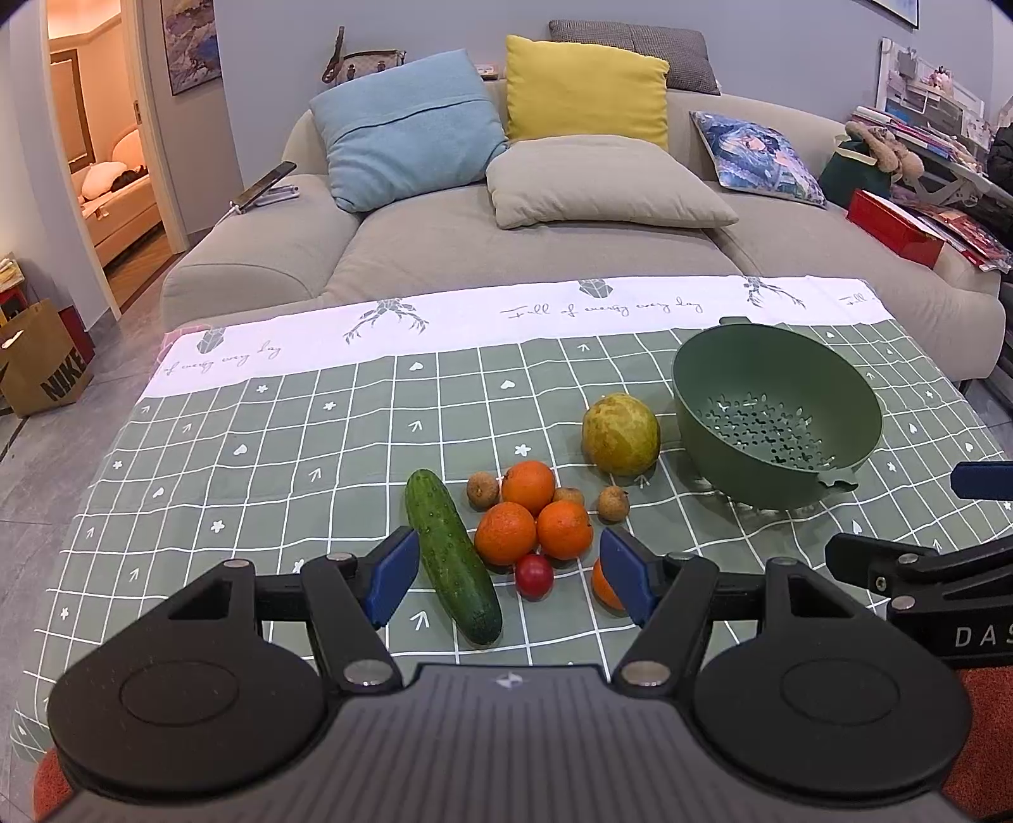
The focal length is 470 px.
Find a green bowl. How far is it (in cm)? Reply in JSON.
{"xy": [779, 421], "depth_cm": 42.4}
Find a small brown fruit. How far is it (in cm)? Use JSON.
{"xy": [613, 501], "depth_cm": 34.8}
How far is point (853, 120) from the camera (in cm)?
115.1
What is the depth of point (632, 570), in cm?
11.0
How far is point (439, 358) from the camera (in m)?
0.527
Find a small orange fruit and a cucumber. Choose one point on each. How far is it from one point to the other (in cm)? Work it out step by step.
Small orange fruit: pixel (508, 535), depth: about 31.8 cm
Cucumber: pixel (459, 575), depth: about 29.4 cm
Difference across the image: about 3.8 cm
Depth difference = 31.8 - 29.4 = 2.4 cm
Straight-line distance = sqrt(difference across the image^2 + depth difference^2) = sqrt(3.8^2 + 2.4^2) = 4.5 cm
